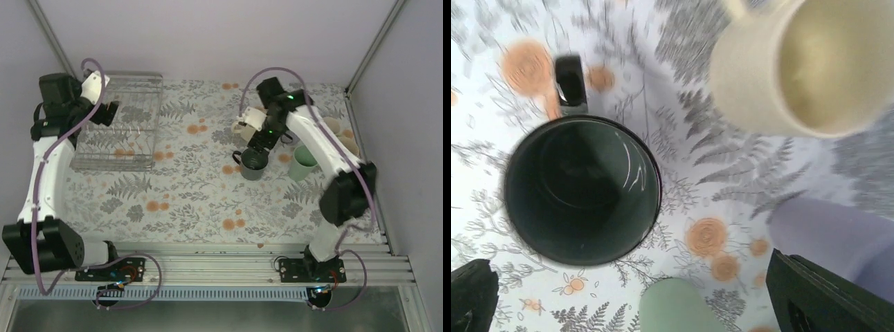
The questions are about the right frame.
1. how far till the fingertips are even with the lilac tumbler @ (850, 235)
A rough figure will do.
About 9 cm
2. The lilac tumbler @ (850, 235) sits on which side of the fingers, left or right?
Right
